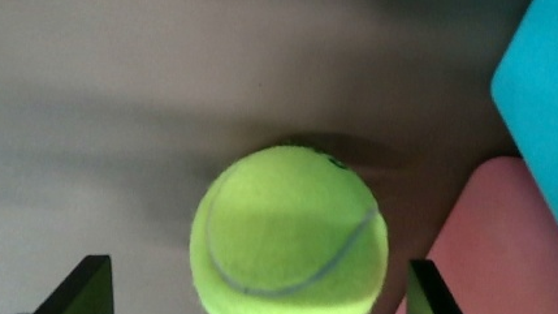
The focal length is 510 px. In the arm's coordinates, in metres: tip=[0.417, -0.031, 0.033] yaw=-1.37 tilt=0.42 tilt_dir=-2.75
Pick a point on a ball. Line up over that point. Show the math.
Ball: at (288, 248)
Spot straight below the gripper: (264, 268)
Offset right in the picture ≈ 0.007 m
Offset up in the picture ≈ 0.019 m
Picture right, in the arm's axes = (cos(yaw), sin(yaw)) = (cos(-1.37), sin(-1.37)) = (0.199, -0.980)
Picture up, in the arm's axes = (-sin(yaw), cos(yaw)) = (0.980, 0.199)
Move = offset right * picture right + offset up * picture up = 0.007 * (0.199, -0.980) + 0.019 * (0.980, 0.199) = (0.020, -0.003) m
Target = tip + move = (0.417, -0.031) + (0.020, -0.003) = (0.437, -0.034) m
Length of the move = sqrt(0.020^2 + (-0.003)^2) = 0.02022 m
Lined up to begin with (within 0.02 m)? 0.02022 >= 0.02, so no
